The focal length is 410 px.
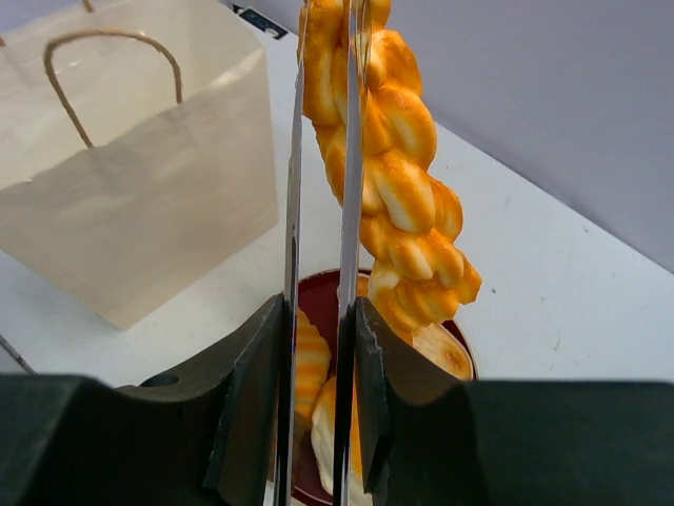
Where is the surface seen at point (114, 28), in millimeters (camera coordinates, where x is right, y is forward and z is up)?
(-206, 376, 212)

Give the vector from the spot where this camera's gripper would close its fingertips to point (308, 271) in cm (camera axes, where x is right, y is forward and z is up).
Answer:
(-3.6, 44.3, -0.1)

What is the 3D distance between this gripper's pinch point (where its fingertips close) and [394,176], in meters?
0.068

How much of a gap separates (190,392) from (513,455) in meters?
0.049

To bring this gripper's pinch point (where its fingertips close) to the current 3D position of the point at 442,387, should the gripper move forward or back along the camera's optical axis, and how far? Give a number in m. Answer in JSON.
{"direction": "back", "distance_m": 0.078}

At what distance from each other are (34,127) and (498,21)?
56.4cm

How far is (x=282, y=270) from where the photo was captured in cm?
59.0

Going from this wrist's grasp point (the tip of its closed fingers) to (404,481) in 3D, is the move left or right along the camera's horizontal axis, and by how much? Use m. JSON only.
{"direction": "right", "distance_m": 0.016}

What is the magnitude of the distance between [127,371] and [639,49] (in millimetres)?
723

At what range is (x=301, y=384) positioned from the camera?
48.1cm

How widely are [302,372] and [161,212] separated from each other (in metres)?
0.237

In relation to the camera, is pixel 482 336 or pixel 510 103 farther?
pixel 510 103

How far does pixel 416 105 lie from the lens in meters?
0.185

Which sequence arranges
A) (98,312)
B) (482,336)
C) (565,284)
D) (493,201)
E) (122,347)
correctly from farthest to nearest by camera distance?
(493,201)
(565,284)
(482,336)
(122,347)
(98,312)

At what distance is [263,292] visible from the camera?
1.883 feet

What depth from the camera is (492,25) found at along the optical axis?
559mm

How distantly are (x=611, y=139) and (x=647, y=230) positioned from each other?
16.4cm

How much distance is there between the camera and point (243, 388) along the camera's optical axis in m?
0.082

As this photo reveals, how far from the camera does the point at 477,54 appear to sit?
23.65 inches

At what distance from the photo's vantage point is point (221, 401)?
0.225 ft

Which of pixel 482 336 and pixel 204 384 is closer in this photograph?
pixel 204 384

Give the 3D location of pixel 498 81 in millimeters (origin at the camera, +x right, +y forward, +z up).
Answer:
(241, 610, 264)

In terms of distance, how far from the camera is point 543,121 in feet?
1.992

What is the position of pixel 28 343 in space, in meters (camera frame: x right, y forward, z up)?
(-0.393, 0.519, -0.107)

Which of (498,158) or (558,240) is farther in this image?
(498,158)

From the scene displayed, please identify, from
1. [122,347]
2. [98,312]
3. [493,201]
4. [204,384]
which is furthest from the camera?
[493,201]

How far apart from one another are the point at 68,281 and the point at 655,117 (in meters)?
0.690
